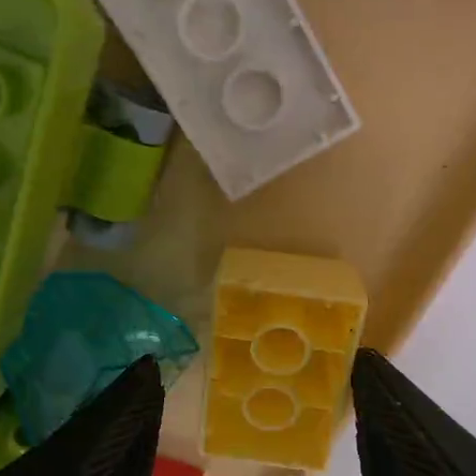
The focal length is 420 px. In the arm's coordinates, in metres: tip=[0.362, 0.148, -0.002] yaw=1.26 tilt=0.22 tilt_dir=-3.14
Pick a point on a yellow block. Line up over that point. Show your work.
Yellow block: at (281, 381)
Going straight down, the gripper lands at: (258, 374)
Error right in the image ~ 0.005 m
Error up in the image ~ 0.001 m
Image right, in the arm's axes = (cos(yaw), sin(yaw)) = (cos(1.26), sin(1.26)) = (0.306, 0.952)
Image up, in the arm's axes = (-sin(yaw), cos(yaw)) = (-0.952, 0.306)
Move = error right * image right + error up * image up = 0.005 * (0.306, 0.952) + 0.001 * (-0.952, 0.306) = (0.001, 0.005) m
Goal = tip + move = (0.362, 0.148) + (0.001, 0.005) = (0.363, 0.153) m
Length of the move = sqrt(0.001**2 + 0.005**2) = 0.005 m
Lined up already (within 0.02 m)? 0.005 < 0.02, so yes
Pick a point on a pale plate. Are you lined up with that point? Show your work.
Pale plate: at (225, 58)
Going straight down, the gripper lands at: (258, 374)
Error right in the image ~ -0.007 m
Error up in the image ~ 0.068 m
Image right, in the arm's axes = (cos(yaw), sin(yaw)) = (cos(1.26), sin(1.26)) = (0.306, 0.952)
Image up, in the arm's axes = (-sin(yaw), cos(yaw)) = (-0.952, 0.306)
Move = error right * image right + error up * image up = -0.007 * (0.306, 0.952) + 0.068 * (-0.952, 0.306) = (-0.067, 0.014) m
Goal = tip + move = (0.362, 0.148) + (-0.067, 0.014) = (0.295, 0.162) m
Length of the move = sqrt((-0.067)**2 + 0.014**2) = 0.068 m
Lined up (within 0.02 m)? 0.068 >= 0.02, so no
